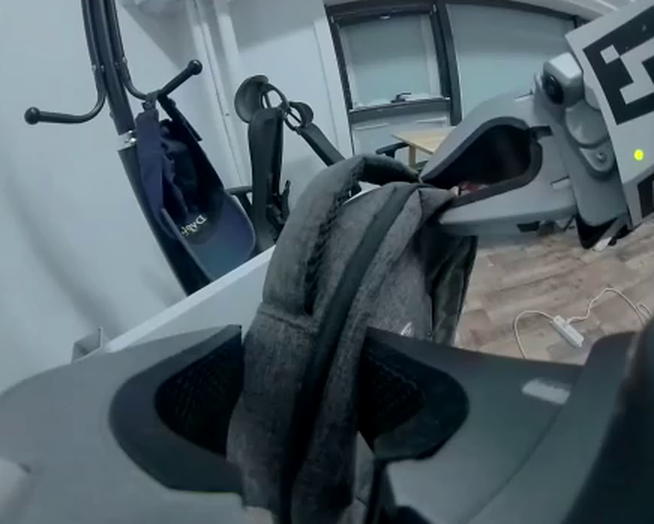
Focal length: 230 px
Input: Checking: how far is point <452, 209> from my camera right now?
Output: 0.149 meters
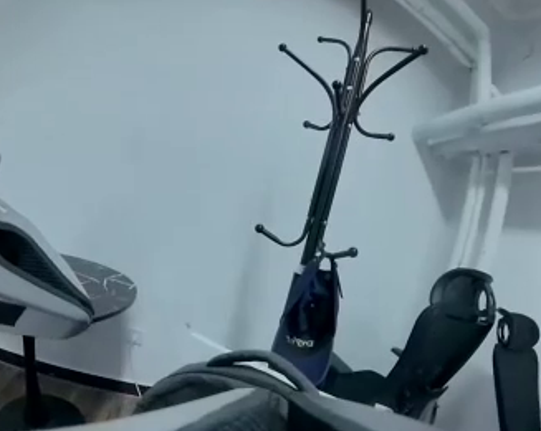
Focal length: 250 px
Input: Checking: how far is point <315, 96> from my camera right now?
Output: 1.414 meters
